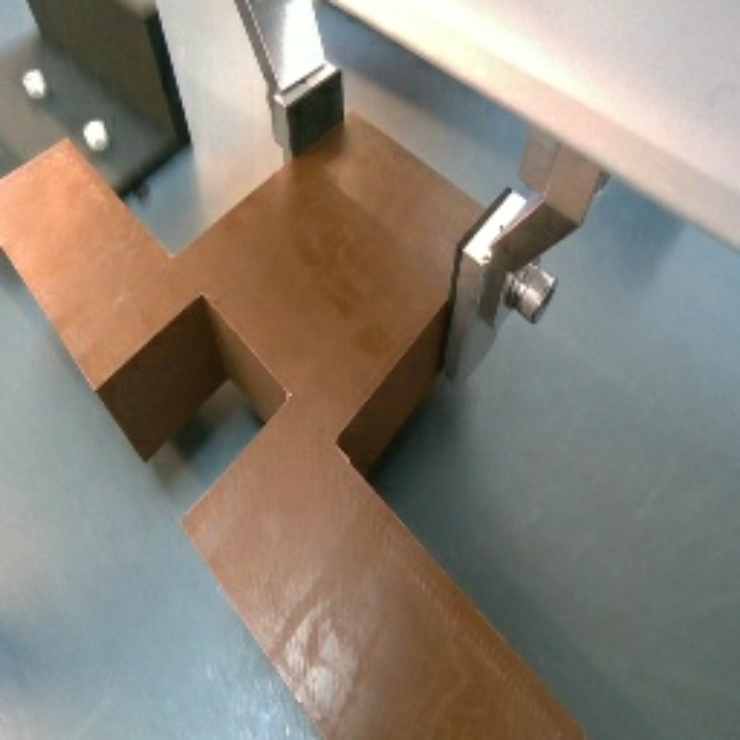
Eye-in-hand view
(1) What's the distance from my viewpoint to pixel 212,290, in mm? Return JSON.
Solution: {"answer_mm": 122}
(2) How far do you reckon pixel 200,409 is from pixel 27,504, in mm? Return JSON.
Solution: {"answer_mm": 55}
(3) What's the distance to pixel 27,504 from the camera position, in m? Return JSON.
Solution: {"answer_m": 0.137}
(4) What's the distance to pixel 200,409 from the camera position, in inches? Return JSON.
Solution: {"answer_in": 6.0}
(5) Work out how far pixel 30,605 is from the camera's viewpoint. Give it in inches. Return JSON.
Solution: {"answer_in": 4.9}
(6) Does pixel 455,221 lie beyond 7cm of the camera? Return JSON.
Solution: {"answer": true}
